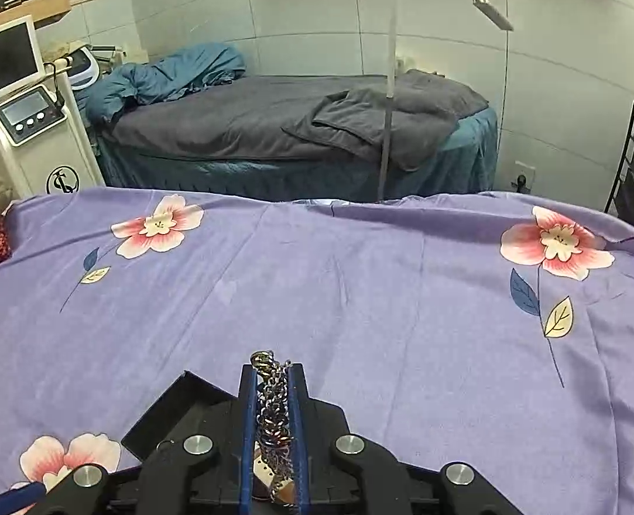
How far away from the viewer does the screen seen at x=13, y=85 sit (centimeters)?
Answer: 85.4 cm
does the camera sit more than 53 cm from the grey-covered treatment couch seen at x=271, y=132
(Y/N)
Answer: Y
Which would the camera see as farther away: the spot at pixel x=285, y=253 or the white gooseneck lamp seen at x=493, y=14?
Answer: the white gooseneck lamp seen at x=493, y=14
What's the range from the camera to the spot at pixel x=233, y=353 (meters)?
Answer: 0.365 m
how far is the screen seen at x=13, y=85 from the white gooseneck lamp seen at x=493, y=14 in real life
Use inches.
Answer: 62.4 in
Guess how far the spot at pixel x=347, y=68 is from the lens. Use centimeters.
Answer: 139.9 cm
